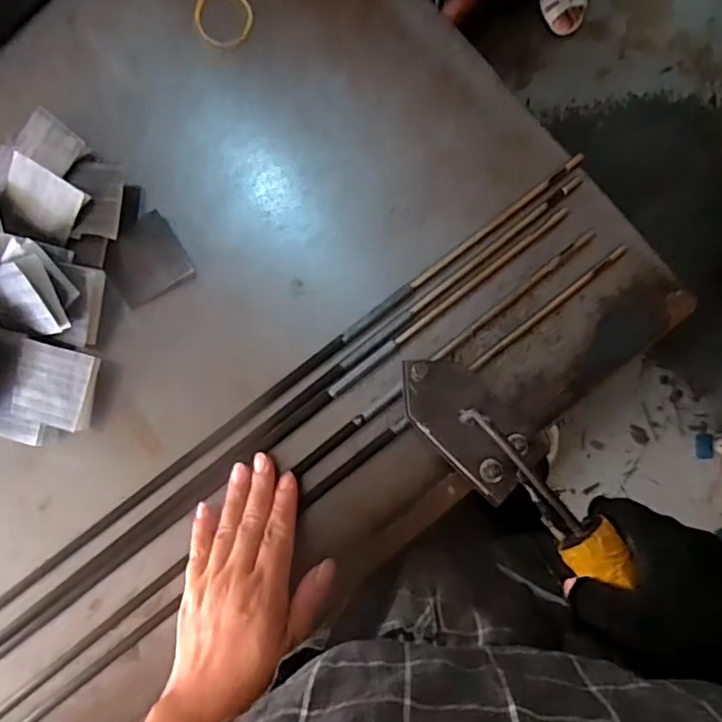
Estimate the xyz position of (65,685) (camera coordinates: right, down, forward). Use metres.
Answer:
(-0.212, 0.232, 0.427)

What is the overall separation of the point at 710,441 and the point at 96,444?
125.0 cm

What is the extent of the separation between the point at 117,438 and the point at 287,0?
1.173 ft

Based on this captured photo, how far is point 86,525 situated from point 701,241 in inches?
50.97

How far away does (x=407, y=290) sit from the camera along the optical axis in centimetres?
44.1

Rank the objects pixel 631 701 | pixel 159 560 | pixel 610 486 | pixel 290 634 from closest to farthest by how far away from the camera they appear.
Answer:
pixel 631 701 → pixel 290 634 → pixel 159 560 → pixel 610 486

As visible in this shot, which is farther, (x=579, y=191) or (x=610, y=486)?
(x=610, y=486)

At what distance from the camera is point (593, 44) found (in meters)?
1.369

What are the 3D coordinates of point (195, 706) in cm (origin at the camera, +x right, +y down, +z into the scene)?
(-9.8, 20.5, 35.5)

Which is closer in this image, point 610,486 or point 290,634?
point 290,634

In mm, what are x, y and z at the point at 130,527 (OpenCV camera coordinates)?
(-168, 121, 439)

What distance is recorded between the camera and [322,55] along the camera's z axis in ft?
1.523

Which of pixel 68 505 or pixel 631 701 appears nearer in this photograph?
pixel 631 701

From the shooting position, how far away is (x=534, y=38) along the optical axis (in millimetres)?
1359

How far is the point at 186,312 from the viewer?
17.71 inches

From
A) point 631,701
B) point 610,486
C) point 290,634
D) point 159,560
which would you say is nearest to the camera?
point 631,701

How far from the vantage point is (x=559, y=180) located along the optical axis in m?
0.449

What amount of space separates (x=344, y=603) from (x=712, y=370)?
118.5 centimetres

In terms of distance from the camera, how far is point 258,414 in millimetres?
442

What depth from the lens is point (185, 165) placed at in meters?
0.461

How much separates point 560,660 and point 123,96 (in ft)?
1.581

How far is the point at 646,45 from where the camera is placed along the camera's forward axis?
139.9cm

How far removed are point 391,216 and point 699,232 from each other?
1083 millimetres
